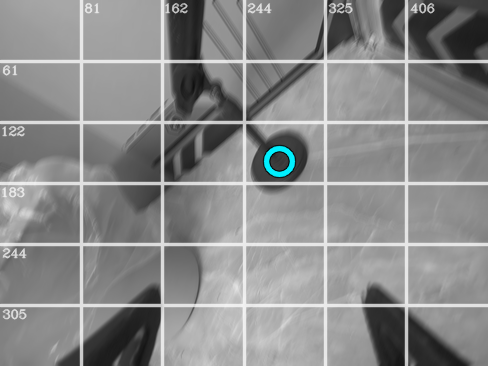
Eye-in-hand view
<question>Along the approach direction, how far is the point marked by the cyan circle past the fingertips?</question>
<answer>27.9 centimetres along the approach axis.</answer>
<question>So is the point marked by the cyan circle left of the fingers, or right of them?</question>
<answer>Hmm, right.</answer>
